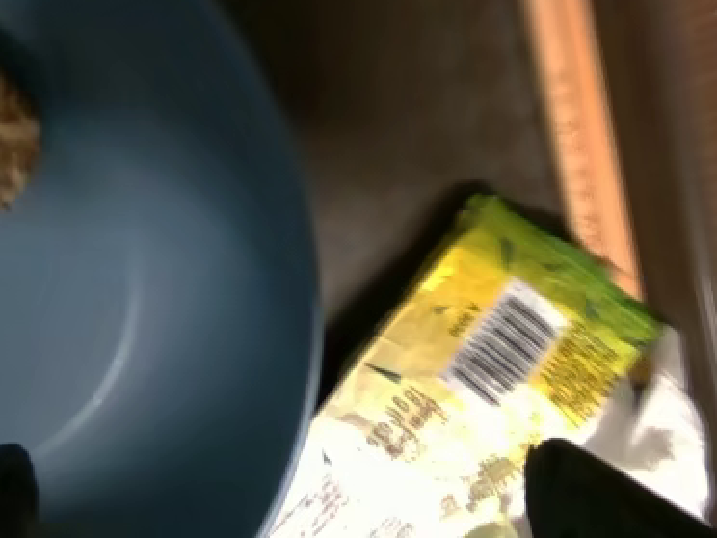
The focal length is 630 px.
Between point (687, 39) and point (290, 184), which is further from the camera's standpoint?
point (687, 39)

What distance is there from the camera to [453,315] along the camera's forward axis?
159 mm

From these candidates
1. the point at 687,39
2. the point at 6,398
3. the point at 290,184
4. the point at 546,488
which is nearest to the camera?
the point at 546,488

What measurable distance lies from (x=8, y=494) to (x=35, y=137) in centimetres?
8.4

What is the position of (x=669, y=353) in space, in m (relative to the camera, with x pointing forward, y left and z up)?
(0.181, -0.083, -0.023)

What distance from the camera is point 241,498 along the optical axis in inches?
5.34

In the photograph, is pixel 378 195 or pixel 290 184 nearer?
pixel 290 184

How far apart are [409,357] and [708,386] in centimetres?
9.8

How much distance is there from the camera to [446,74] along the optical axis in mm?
166

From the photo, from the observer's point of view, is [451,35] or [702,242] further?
[702,242]

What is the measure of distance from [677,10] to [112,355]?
17.7cm

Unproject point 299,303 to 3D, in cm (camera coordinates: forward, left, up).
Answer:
(12.4, 1.2, -0.7)

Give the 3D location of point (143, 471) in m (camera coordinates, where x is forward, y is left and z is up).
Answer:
(0.158, 0.056, -0.053)

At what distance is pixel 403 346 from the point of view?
0.515 ft

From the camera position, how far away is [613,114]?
174 mm

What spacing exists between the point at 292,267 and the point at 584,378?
82 millimetres

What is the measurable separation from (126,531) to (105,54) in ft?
0.38

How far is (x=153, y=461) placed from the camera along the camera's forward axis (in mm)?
157

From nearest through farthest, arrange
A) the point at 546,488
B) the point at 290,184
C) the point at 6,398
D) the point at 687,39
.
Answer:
the point at 546,488 < the point at 290,184 < the point at 6,398 < the point at 687,39

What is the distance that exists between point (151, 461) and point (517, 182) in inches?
4.82

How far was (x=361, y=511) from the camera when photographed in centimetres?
16.1

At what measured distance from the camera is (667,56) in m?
0.18

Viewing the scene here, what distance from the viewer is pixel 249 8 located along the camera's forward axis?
5.98 inches
